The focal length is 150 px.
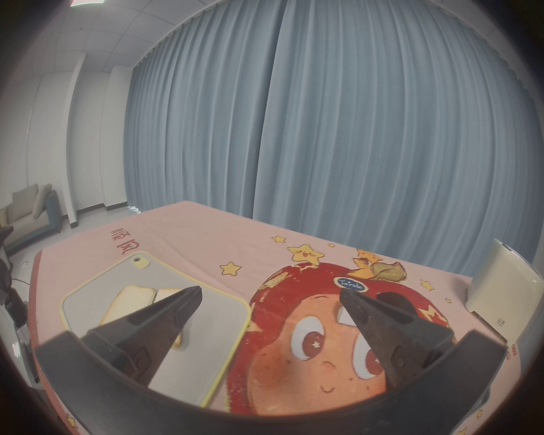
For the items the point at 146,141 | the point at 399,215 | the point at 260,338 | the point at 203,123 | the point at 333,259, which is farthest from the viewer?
the point at 146,141

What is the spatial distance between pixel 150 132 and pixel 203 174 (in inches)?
44.76

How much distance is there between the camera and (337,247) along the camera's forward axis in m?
0.359

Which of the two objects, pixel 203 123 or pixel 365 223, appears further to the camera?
pixel 203 123

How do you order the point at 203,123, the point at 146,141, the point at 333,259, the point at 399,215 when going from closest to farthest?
the point at 333,259 < the point at 399,215 < the point at 203,123 < the point at 146,141

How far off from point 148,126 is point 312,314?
237.0cm

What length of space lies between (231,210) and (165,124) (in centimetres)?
124.5

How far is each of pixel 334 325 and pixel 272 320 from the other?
0.272ft

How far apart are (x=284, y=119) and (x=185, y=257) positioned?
91.0 cm

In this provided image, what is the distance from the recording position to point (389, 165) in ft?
2.065

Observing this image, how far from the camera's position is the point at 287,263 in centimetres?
28.2

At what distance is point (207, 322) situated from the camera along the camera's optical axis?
143 millimetres

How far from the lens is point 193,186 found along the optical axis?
124.8cm

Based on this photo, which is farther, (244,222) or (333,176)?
(333,176)

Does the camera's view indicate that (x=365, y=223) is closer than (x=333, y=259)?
No

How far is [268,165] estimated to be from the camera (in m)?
0.887

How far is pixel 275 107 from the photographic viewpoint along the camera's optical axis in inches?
29.94

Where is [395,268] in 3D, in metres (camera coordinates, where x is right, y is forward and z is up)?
(0.301, 0.282, -0.125)

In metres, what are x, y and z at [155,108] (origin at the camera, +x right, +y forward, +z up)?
(-1.389, 1.206, 1.304)

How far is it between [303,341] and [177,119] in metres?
1.763

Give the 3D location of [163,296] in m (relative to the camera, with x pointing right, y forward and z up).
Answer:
(-0.151, 0.160, -0.109)

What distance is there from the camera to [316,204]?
2.862ft

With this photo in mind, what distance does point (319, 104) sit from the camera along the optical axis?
71.9 cm
